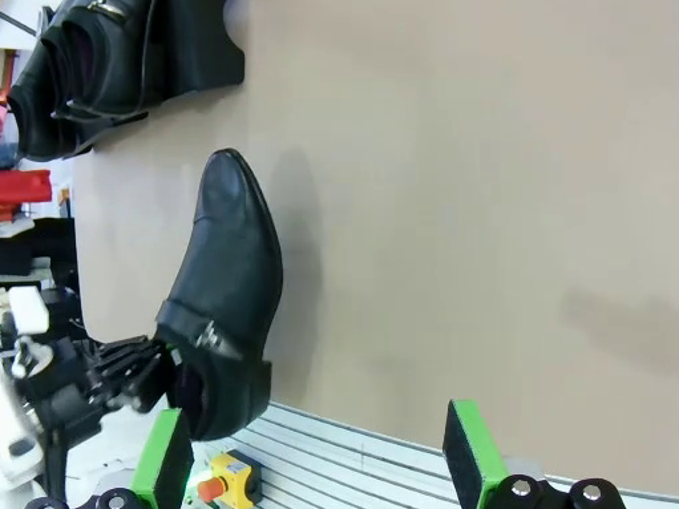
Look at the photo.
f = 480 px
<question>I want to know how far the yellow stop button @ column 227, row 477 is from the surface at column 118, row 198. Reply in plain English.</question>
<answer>Estimated: 19.7 inches.</answer>
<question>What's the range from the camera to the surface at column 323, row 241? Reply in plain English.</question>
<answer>18.0 inches or so.</answer>
